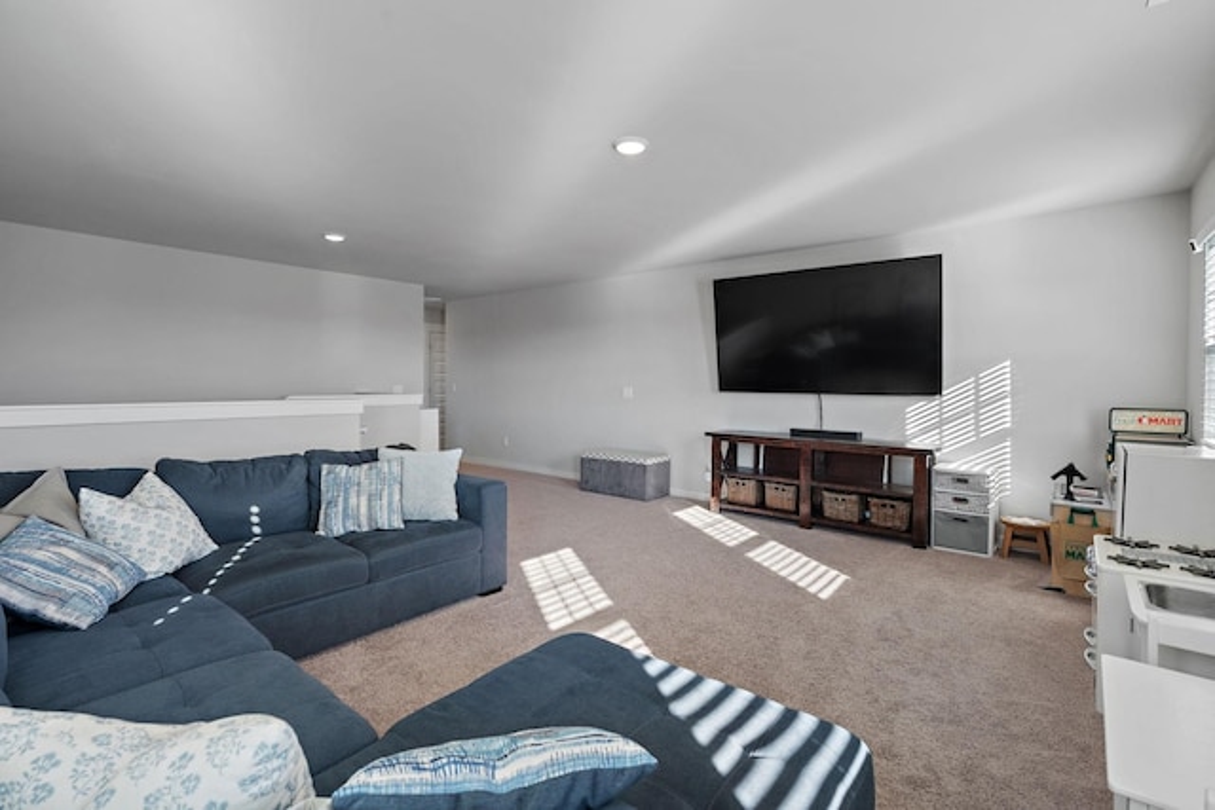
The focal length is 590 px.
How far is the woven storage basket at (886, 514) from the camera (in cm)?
436.7
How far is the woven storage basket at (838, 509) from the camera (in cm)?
462.1
